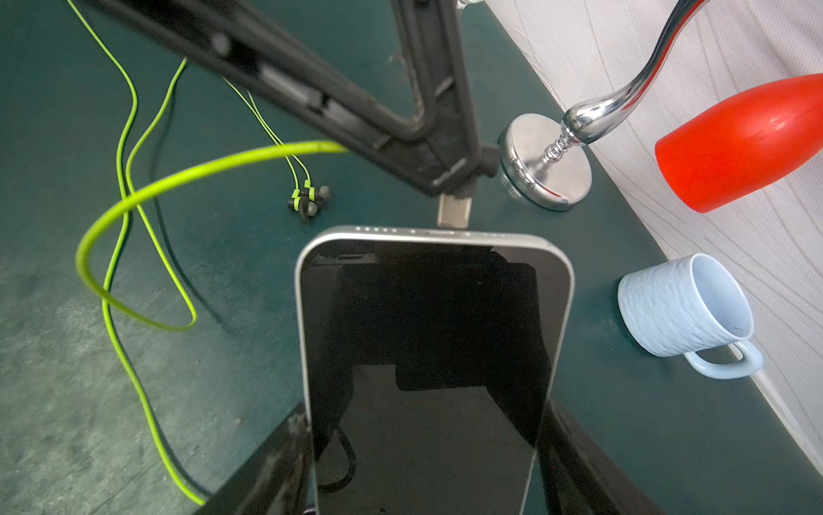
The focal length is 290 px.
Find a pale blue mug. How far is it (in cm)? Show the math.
Position in the image: (684, 304)
Edge pixels: (671, 261), (704, 374)
Apparent span = sqrt((704 - 671)^2 + (374 - 261)^2) = 118 px
Actual span: about 13.7 cm
Depth = focal length * actual span / apparent span = 290 * 13.7 / 118 = 33.7 cm
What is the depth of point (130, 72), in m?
0.27
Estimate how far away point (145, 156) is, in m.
0.25
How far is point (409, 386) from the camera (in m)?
0.10
